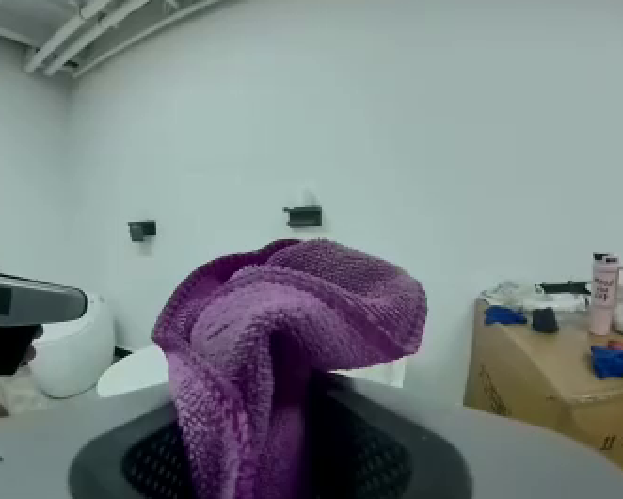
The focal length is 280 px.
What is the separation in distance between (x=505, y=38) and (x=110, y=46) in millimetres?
2741

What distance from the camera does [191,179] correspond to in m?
1.58

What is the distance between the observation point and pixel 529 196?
1.10 metres

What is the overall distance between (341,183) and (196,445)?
1336mm

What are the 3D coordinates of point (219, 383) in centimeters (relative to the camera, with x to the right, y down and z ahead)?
(-2.5, 3.8, 7.3)

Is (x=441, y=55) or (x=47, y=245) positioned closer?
(x=441, y=55)

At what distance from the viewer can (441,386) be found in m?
1.29

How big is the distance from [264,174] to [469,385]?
1452 mm

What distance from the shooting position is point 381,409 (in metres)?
0.08

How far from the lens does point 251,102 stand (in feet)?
4.66

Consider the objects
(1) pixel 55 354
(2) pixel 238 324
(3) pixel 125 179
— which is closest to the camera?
(2) pixel 238 324

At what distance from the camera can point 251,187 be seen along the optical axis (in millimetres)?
1473

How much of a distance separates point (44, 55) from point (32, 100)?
1.525ft

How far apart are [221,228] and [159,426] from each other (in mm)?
1574

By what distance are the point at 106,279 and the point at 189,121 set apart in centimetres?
143.6

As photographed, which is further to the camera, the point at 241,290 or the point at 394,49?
the point at 394,49

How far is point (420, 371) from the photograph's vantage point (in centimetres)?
131.8

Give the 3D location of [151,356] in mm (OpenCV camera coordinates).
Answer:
(-713, 495, 1120)

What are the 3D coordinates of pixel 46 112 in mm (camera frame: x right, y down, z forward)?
(-2348, -1242, 1744)

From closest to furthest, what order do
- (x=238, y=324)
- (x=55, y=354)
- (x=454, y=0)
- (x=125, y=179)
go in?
(x=238, y=324)
(x=454, y=0)
(x=55, y=354)
(x=125, y=179)

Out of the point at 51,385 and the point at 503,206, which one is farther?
the point at 51,385

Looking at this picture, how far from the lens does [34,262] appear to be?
180.7 cm

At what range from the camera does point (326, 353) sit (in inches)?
3.49
